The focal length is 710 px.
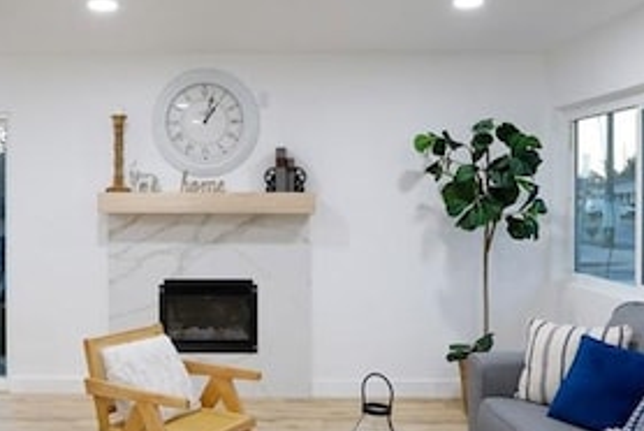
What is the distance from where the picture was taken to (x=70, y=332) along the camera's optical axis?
511 cm

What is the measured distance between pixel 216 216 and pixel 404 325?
1.60 metres

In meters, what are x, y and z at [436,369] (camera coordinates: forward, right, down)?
(5.37, 0.82, 1.14)

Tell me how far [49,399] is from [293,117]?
2733 millimetres

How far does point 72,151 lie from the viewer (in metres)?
5.12

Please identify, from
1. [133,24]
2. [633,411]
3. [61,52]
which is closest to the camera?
[633,411]

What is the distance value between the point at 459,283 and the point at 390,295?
514mm

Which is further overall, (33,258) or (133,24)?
(33,258)

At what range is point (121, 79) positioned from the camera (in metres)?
5.14

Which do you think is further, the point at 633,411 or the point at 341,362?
the point at 341,362

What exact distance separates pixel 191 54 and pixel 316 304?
2056 mm

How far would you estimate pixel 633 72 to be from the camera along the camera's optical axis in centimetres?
434

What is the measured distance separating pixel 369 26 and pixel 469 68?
1208 millimetres

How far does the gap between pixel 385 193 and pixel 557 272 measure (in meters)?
1.35

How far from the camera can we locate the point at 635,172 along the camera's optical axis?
4.66 meters

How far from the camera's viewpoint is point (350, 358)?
530cm

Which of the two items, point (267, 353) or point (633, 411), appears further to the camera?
point (267, 353)

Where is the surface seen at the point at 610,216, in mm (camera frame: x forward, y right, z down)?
(4933, 1861, 13)

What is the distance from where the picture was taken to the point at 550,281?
5.41 m

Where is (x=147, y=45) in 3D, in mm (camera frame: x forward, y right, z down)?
(4863, -1232, -1184)

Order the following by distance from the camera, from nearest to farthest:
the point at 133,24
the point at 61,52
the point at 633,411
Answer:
the point at 633,411 → the point at 133,24 → the point at 61,52

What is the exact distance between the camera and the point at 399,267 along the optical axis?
17.5ft

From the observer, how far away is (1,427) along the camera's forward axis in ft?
14.2
